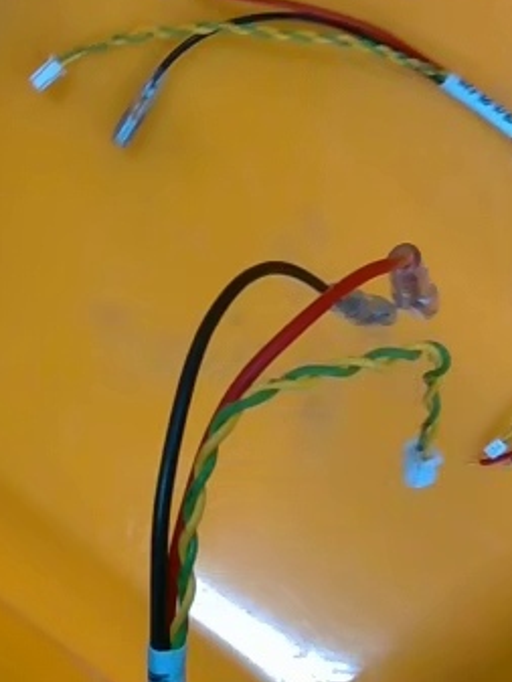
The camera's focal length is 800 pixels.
what is distance of the spot at pixel (389, 175) to the camera
Answer in metres. No need to be exact. Return JSON.

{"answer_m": 0.21}

The spot at pixel (262, 75) is less than 0.09 m from camera, true? Return JSON.

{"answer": false}

Range to the spot at pixel (25, 680) in metres? No need to be exact. Return JSON.

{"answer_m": 0.26}

